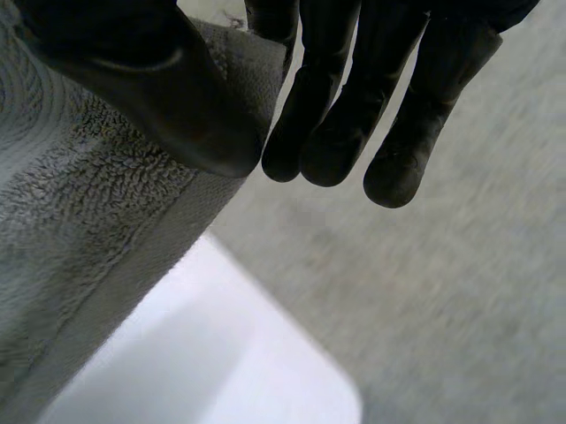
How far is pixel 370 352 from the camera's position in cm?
62.5

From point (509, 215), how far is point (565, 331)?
0.200m

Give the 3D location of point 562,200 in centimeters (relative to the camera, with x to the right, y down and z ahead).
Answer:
(41.1, -1.3, 50.2)

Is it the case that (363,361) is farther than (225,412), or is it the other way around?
(363,361)

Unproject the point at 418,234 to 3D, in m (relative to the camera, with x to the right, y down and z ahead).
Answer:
(0.227, 0.042, 0.568)

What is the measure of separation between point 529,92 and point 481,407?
1.682ft

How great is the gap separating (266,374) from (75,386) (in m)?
0.262

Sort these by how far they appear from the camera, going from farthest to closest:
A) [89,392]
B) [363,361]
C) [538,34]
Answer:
1. [363,361]
2. [538,34]
3. [89,392]

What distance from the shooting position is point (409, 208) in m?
0.565

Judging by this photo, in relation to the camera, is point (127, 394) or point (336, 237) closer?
point (127, 394)

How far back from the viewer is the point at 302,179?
607 millimetres

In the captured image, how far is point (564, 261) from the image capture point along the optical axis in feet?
1.684

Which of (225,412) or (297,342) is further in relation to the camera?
(297,342)

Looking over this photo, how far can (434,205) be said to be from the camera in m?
0.553

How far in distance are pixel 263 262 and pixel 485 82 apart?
462mm

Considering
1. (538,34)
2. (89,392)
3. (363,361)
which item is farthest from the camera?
(363,361)

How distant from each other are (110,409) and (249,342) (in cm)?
22.4

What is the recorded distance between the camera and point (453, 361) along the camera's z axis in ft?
1.920

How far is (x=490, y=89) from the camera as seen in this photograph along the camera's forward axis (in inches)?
19.81

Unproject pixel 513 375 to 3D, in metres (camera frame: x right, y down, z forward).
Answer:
(0.380, 0.272, 0.561)

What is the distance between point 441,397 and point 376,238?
0.992 ft

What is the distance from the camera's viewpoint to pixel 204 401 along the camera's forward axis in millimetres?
432

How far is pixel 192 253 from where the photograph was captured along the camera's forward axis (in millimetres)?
605
